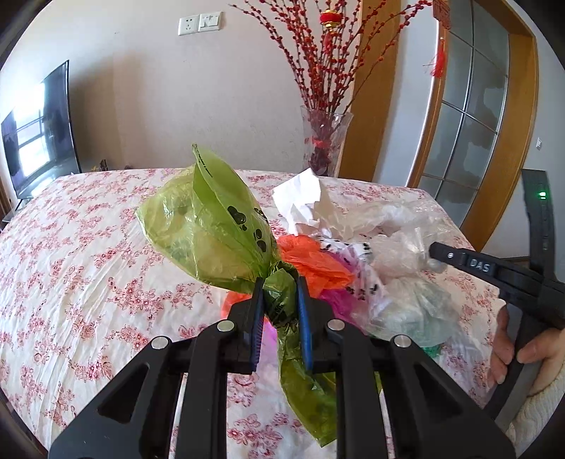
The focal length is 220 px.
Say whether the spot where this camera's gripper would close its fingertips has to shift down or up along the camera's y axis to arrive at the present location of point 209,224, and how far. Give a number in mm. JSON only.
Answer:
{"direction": "up", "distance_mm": 38}

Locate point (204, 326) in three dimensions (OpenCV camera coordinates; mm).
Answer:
(-73, 91, 183)

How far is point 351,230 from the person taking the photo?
0.30m

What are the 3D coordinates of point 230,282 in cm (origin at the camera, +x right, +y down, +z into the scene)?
(-2.9, 3.0, 11.7)

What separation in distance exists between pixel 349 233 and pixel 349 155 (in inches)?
25.35

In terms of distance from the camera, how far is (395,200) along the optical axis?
1.367 ft

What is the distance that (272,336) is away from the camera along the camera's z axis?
182 mm

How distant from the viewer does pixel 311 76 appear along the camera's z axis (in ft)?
1.25

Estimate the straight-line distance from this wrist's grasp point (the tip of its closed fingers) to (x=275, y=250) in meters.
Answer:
0.02

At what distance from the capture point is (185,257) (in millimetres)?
114

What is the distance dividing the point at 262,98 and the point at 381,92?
1.501 ft

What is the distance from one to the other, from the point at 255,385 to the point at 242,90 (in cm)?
85.1

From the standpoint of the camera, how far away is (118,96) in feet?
2.06

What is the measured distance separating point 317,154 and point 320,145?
0.085ft

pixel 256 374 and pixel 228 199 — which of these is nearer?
pixel 228 199

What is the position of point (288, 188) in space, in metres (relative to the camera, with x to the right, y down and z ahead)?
(0.009, -0.057, 0.294)

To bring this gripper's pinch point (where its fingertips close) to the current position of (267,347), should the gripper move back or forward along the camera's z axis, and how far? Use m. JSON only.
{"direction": "forward", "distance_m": 0.043}

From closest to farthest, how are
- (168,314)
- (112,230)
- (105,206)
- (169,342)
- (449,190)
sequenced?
(169,342) → (168,314) → (112,230) → (105,206) → (449,190)

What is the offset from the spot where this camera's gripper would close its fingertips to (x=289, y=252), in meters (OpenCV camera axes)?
(0.007, -0.014, 0.069)

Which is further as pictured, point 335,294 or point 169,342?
point 335,294

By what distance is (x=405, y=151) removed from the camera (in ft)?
2.66

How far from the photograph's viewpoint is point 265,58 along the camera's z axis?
605mm

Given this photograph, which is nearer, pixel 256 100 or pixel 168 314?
pixel 168 314

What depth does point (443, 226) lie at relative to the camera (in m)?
0.28

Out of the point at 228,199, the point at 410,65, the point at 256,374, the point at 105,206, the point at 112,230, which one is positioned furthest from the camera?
the point at 410,65

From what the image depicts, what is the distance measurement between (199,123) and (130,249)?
69.9cm

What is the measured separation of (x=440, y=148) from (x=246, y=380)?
4.988ft
